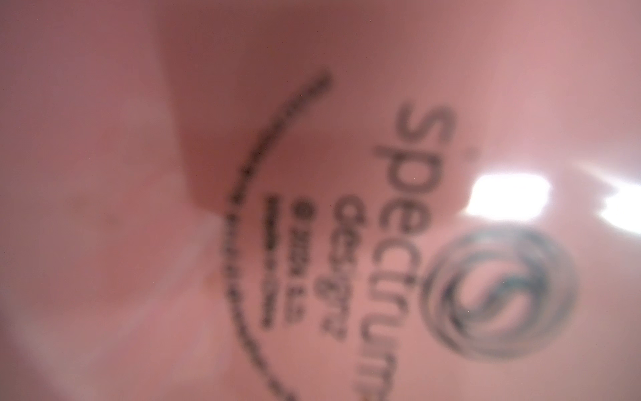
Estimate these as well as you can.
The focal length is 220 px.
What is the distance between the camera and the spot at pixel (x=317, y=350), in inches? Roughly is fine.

2 in.

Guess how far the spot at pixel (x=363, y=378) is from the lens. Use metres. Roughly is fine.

0.05 m.

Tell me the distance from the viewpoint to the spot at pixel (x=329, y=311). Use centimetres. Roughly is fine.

5 cm.

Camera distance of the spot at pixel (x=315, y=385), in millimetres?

51 mm.

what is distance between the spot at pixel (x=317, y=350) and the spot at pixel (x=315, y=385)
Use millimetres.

7 mm.

